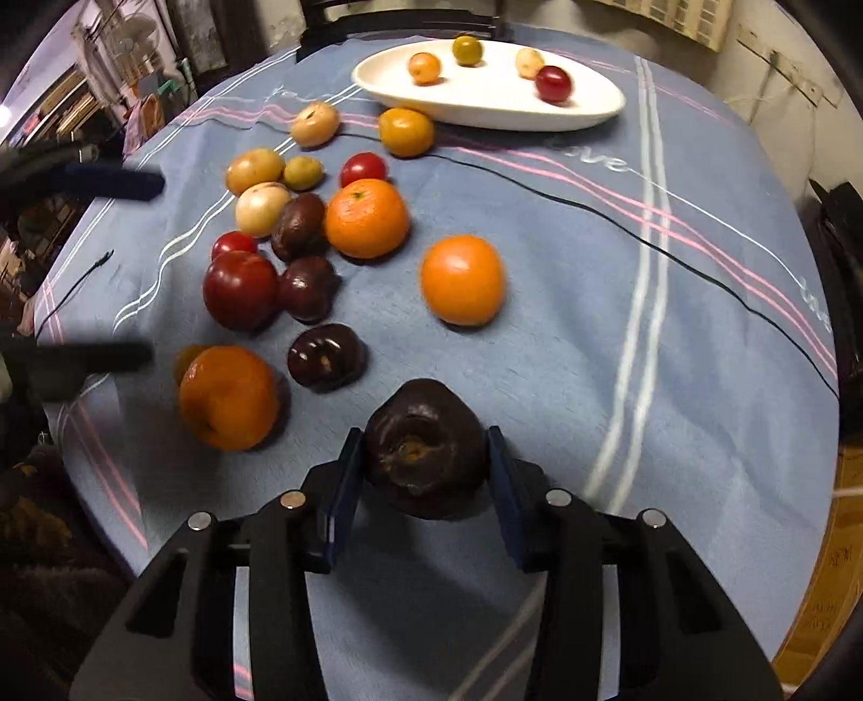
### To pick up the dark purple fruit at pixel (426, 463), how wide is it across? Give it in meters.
0.045m

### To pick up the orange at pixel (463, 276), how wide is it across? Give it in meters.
0.035m

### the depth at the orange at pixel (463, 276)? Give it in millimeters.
127mm

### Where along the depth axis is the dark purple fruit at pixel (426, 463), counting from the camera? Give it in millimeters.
100mm

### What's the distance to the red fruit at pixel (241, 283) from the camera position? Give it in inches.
5.3in

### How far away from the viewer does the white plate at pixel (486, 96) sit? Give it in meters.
0.235m

